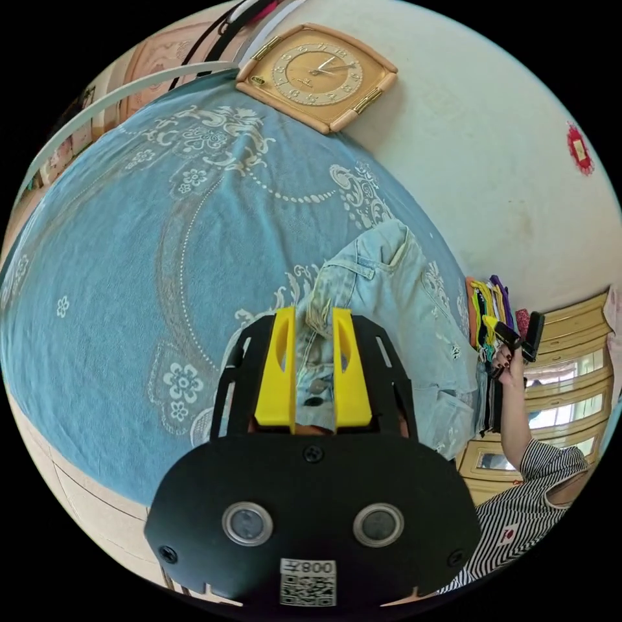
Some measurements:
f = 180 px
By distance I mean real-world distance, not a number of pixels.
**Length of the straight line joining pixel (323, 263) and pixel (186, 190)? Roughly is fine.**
0.24 m

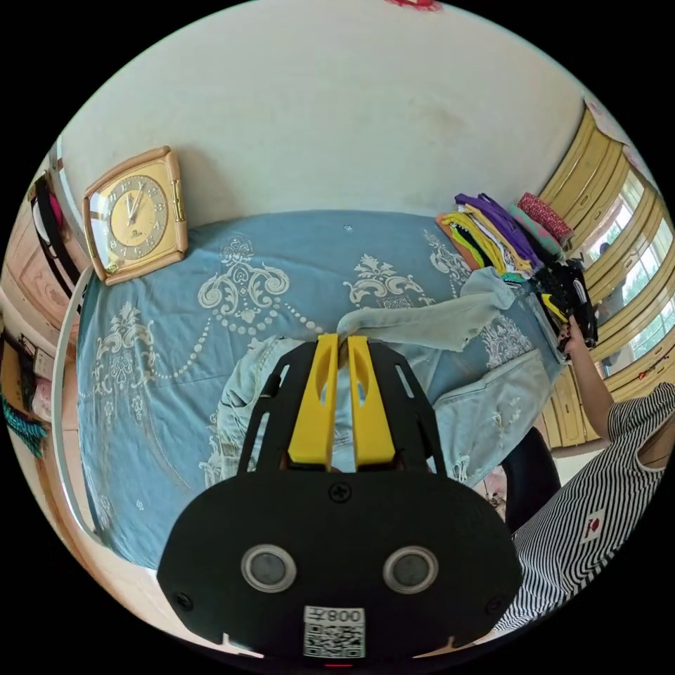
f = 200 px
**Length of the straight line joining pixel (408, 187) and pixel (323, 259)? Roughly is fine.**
0.58 m

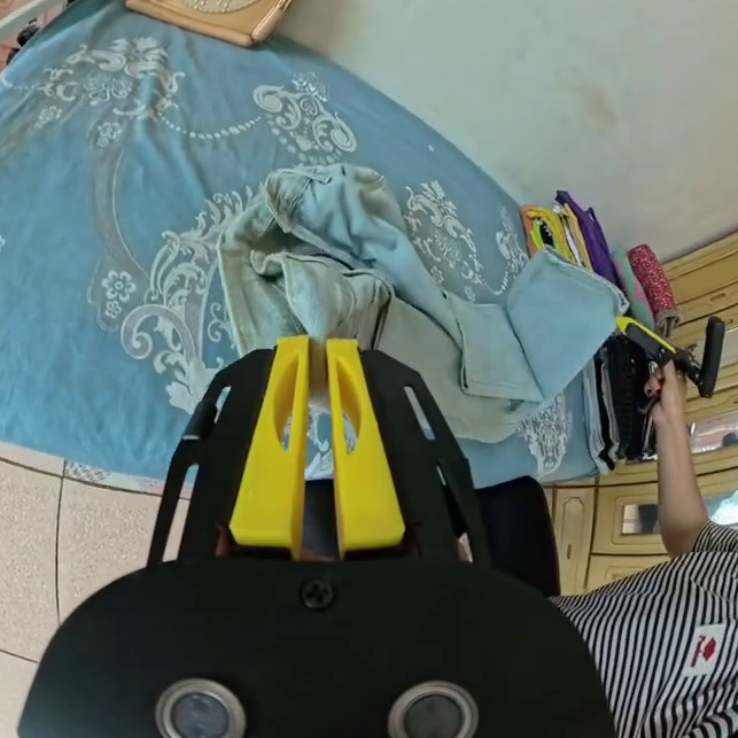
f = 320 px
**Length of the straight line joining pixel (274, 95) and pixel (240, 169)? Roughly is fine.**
0.26 m

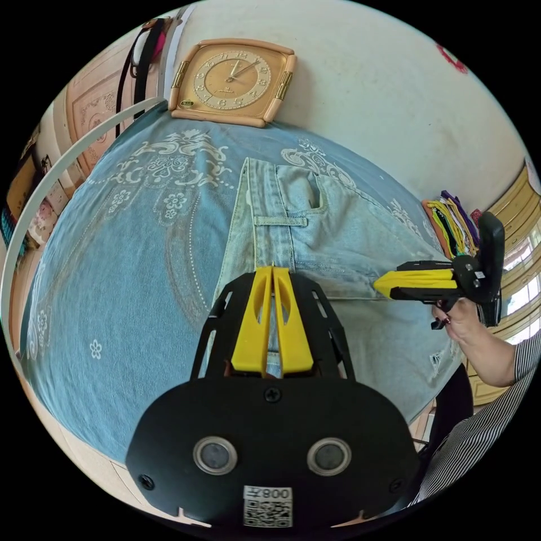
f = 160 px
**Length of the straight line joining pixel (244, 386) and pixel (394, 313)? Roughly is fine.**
0.31 m

